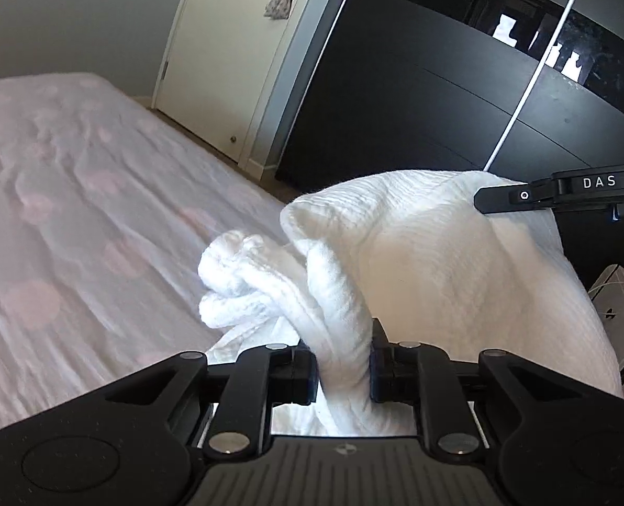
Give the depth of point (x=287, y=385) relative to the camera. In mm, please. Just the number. 98
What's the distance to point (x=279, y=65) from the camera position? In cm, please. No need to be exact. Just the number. 175
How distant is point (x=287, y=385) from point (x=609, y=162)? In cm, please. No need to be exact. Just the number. 151
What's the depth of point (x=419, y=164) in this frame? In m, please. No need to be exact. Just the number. 1.55
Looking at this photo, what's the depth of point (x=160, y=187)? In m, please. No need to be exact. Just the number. 0.64
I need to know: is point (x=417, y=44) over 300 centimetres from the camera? No.
